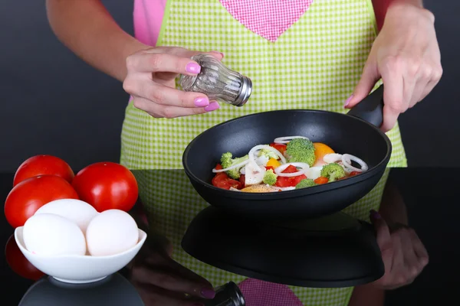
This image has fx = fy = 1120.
(1) Of the glass salt shaker at pixel (218, 82) and the white bowl at pixel (79, 263), which is a longer way from the camera?
Solution: glass salt shaker
(2) Which one is more distant from the lens: the black frying pan at pixel (290, 124) or the bowl of eggs at pixel (79, 240)?
Solution: black frying pan
(3) For this image, is the camera closer to the white egg at pixel (53, 236) or not, when compared with the spot at (225, 19)? Return a boolean.
Solution: True
(4) What distance separates the red tomato at pixel (34, 196) from the camera, in inches? Digits only.
Solution: 42.5
